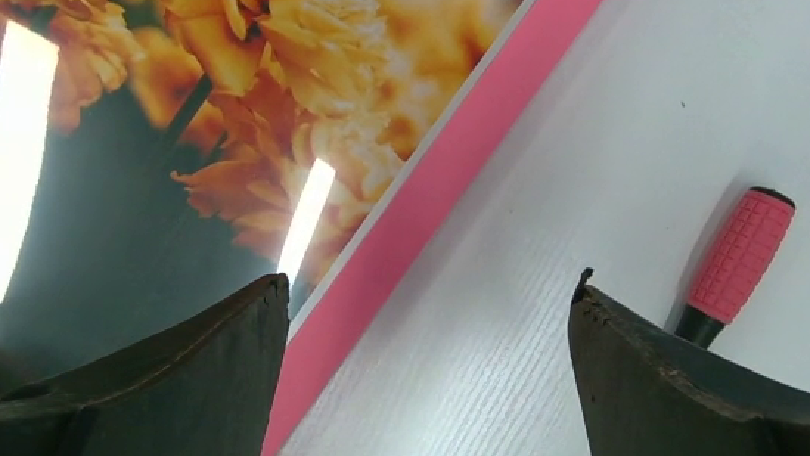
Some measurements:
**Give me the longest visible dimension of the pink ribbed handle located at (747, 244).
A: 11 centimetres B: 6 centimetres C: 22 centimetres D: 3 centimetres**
B

